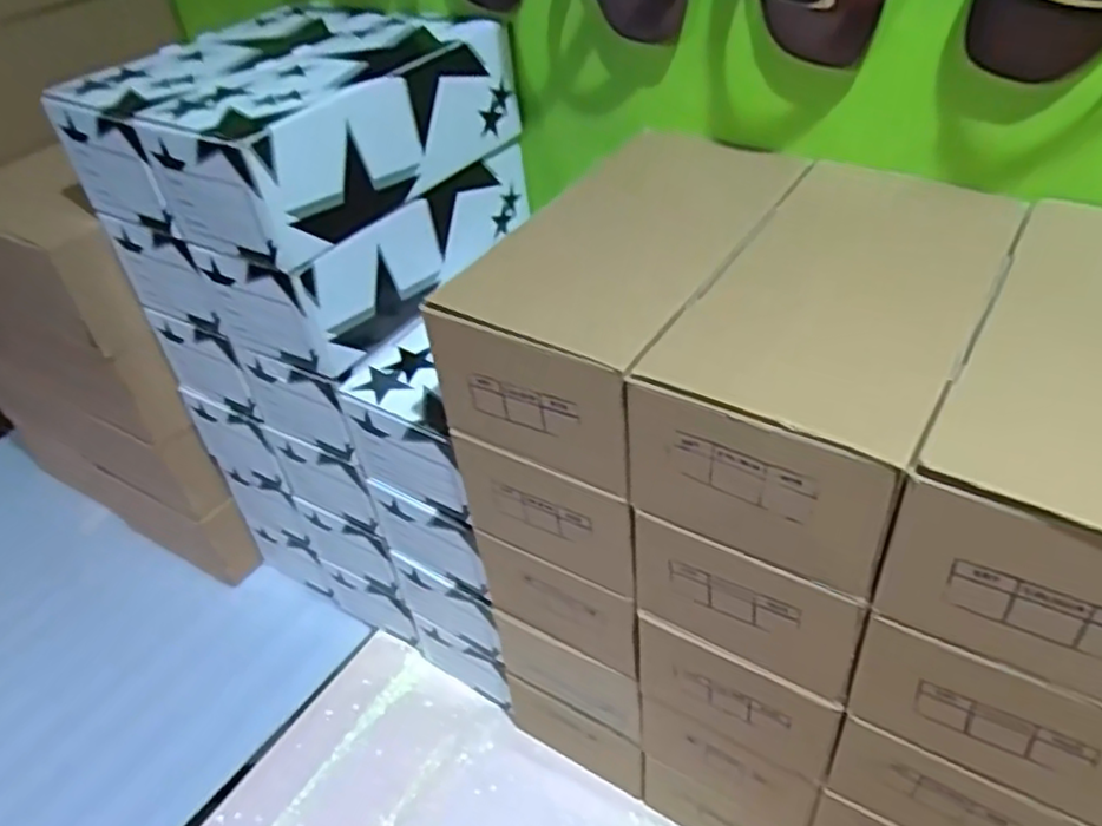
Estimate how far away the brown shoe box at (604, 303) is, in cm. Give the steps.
Opposite edges: (677, 133), (502, 449)
Physical size ≈ 24.3 cm
Size in the image = √((677 − 502)² + (449 − 133)²) = 361 px
Focal length ≈ 810 px
Distance from the camera = focal length × physical size ÷ size in the image = 810 × 24.3 ÷ 361 = 54.5 cm
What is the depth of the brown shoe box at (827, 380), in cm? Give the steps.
Opposite edges: (877, 170), (721, 545)
Physical size ≈ 24.1 cm
Size in the image = √((877 − 721)² + (545 − 170)²) = 406 px
Distance from the camera = focal length × physical size ÷ size in the image = 810 × 24.1 ÷ 406 = 48.1 cm
